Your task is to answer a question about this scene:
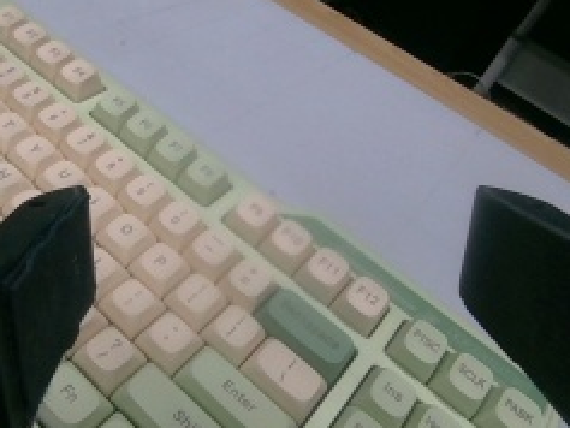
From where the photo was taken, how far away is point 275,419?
0.17 metres

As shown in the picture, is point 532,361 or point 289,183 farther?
point 289,183

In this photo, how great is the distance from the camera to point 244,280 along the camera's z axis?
0.20 m

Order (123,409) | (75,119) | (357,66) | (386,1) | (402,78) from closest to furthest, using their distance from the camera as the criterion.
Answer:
(123,409), (75,119), (357,66), (402,78), (386,1)

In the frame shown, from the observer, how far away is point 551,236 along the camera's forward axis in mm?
83

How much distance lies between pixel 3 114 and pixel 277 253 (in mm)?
137

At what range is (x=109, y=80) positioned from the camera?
25.8 cm

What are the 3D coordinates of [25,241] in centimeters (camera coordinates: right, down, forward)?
(-3.8, 0.4, 7.3)

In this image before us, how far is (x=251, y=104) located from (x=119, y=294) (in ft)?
0.64

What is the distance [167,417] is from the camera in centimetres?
15.8

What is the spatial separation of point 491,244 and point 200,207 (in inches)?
5.77

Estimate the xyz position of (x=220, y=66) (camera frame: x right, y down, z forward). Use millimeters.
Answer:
(-46, -104, 362)

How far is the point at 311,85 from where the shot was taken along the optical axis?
382mm

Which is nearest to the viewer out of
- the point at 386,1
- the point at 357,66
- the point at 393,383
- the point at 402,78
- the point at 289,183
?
the point at 393,383

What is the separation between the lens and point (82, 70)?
0.808ft

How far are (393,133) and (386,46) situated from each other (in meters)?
0.17

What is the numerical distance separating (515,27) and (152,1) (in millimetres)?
1393

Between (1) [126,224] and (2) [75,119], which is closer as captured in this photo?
(1) [126,224]

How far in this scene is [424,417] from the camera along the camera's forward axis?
0.600 ft

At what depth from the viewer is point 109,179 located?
0.695ft

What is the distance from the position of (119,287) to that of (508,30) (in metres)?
1.62

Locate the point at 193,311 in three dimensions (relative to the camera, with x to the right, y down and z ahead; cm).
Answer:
(-3.3, 3.5, 18.6)

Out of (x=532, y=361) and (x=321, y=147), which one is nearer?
(x=532, y=361)
